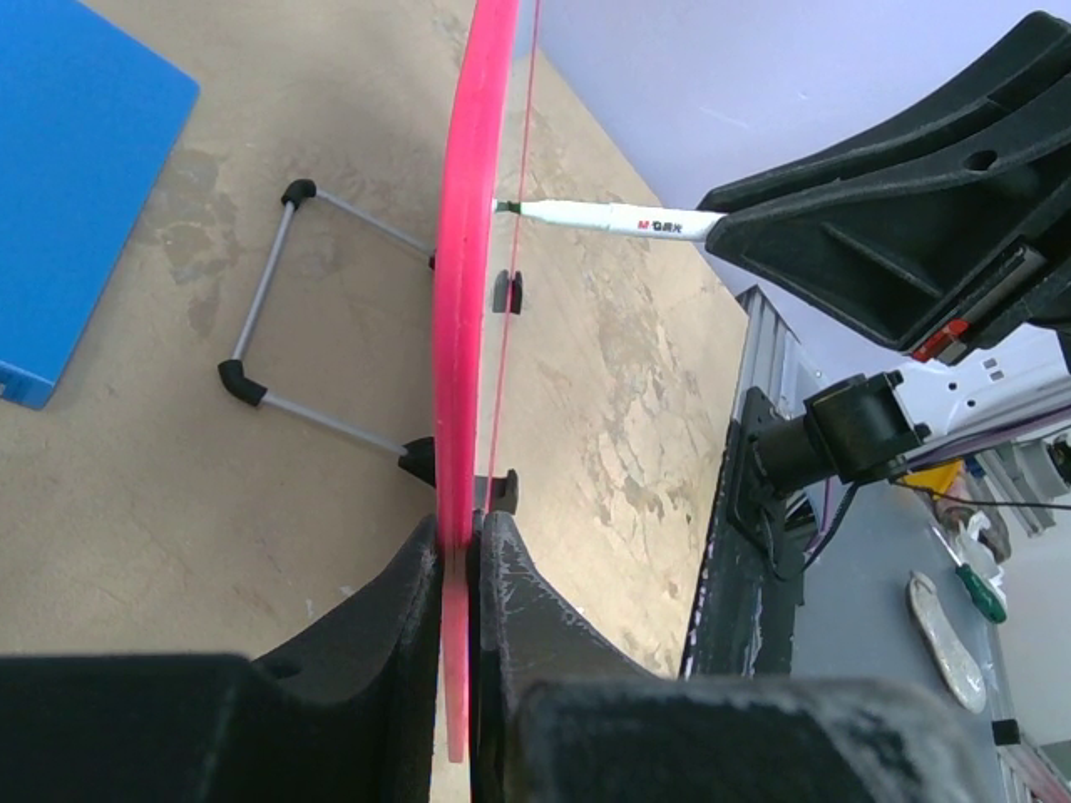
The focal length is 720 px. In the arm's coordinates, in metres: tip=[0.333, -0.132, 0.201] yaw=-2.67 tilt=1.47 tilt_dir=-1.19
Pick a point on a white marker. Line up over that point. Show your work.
White marker: at (638, 221)
Going straight down, the gripper lands at: (158, 697)
Error right in the picture ≈ 0.051 m
Error up in the picture ≈ 0.118 m
Picture right, in the arm's axes = (cos(yaw), sin(yaw)) = (cos(-2.67), sin(-2.67)) = (-0.891, -0.454)
Picture up, in the arm's axes = (-sin(yaw), cos(yaw)) = (0.454, -0.891)
Move = error right · picture right + error up · picture up = 0.051 · (-0.891, -0.454) + 0.118 · (0.454, -0.891) = (0.008, -0.128) m
New position = tip + move = (0.333, -0.132) + (0.008, -0.128) = (0.341, -0.260) m
Length of the move = √(0.008² + (-0.128)²) = 0.128 m
Lined up to begin with (within 0.02 m)? 0.128 ≥ 0.02, so no
